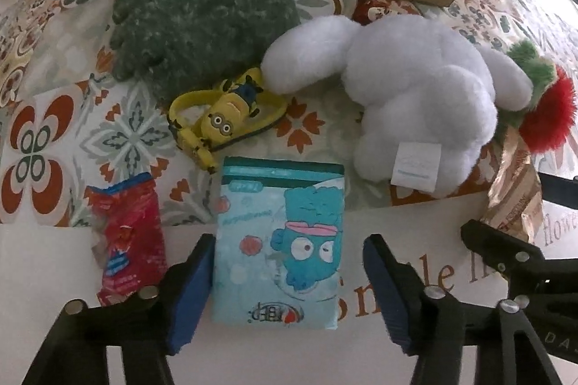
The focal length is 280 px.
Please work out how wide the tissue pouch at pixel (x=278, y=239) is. 4.9 centimetres
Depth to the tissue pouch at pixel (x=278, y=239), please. 10.2 centimetres
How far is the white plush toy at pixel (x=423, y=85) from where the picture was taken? 9.7 centimetres
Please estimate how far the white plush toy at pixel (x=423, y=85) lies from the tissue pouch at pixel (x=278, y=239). 8.3 centimetres
